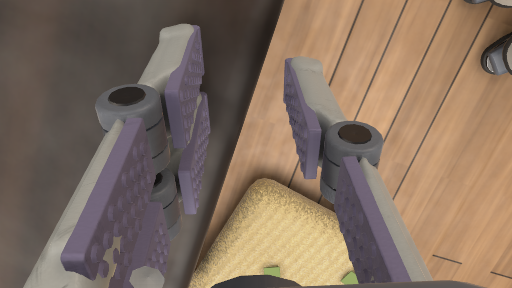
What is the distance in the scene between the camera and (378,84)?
2.950 ft

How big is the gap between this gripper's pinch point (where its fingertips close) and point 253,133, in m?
0.81

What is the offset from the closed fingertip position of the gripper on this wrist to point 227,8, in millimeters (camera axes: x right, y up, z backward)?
(-7, 37, -11)

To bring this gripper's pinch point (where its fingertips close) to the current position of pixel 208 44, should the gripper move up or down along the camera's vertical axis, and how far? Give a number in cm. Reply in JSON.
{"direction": "up", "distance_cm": 2.5}

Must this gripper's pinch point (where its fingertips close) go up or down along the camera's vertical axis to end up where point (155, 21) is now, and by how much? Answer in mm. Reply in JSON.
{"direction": "up", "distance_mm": 33}

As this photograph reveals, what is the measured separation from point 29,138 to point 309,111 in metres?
0.12

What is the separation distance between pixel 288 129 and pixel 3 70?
80.7 centimetres

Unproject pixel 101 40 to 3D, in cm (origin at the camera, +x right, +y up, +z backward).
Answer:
(-5.9, 4.0, -14.7)

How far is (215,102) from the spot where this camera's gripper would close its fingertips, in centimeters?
2.7

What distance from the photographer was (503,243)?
105.1 centimetres

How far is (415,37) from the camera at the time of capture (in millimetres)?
862

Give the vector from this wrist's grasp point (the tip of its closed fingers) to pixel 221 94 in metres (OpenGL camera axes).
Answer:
(-0.010, 0.006, -0.022)

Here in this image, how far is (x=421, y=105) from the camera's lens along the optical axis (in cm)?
91.7

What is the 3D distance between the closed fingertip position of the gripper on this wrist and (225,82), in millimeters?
25

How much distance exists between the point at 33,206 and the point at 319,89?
13.8cm

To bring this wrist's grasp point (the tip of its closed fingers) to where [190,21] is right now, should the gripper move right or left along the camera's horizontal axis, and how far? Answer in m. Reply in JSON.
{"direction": "left", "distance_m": 0.021}

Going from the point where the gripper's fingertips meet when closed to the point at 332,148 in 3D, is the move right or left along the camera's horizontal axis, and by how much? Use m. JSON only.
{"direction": "right", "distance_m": 0.023}

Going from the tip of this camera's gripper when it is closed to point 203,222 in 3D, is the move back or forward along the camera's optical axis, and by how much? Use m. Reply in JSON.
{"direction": "forward", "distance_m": 0.047}

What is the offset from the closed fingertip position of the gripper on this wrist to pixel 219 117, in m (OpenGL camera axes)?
(-0.011, -0.002, -0.026)

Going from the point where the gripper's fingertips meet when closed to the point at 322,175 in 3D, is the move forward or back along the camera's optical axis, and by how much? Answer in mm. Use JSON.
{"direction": "back", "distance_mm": 25}
